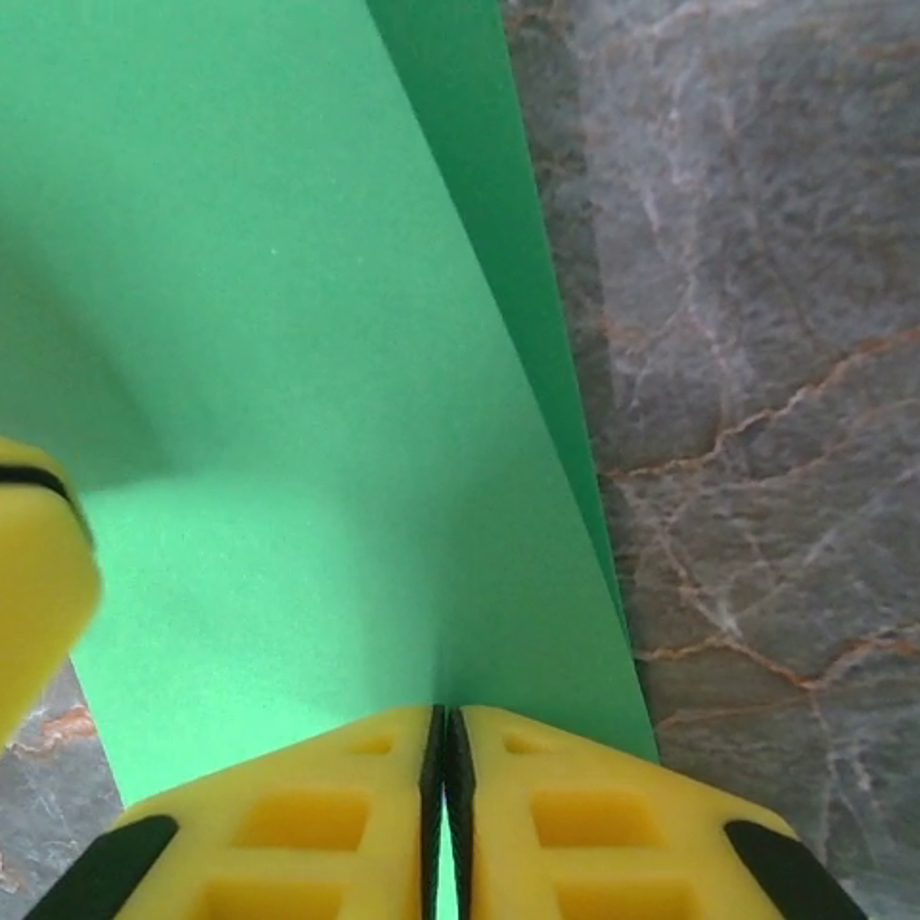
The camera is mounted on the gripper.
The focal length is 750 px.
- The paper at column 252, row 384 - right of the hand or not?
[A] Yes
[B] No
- B
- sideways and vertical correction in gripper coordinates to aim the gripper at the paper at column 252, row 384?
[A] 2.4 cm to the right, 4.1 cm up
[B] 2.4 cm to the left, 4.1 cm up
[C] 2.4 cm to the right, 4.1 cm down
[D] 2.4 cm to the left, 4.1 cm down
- B
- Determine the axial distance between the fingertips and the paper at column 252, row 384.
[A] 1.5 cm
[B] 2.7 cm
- A
